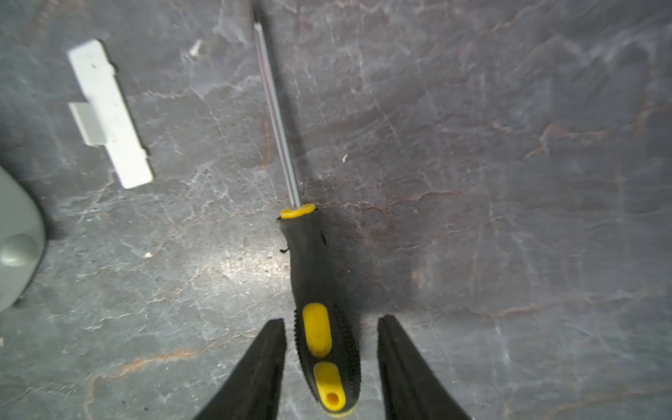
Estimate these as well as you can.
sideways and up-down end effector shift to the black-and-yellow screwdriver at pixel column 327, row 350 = Left 0.2 centimeters / down 0.4 centimeters.
